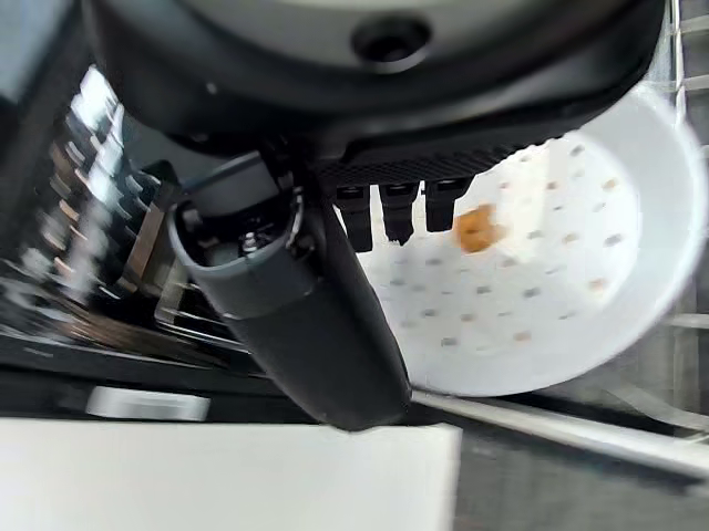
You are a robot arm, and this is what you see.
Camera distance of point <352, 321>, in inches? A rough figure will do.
The depth of point <352, 321> is 3 inches.
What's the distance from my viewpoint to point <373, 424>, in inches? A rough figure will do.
The distance from the camera to point <373, 424> is 4 inches.
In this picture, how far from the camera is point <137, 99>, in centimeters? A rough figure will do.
From the lens, point <137, 99> is about 5 centimeters away.
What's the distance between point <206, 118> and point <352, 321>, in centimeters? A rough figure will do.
The distance separating point <206, 118> and point <352, 321> is roughly 4 centimeters.
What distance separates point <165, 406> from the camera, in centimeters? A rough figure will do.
In this image, the depth of point <165, 406> is roughly 21 centimeters.
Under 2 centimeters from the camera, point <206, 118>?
no
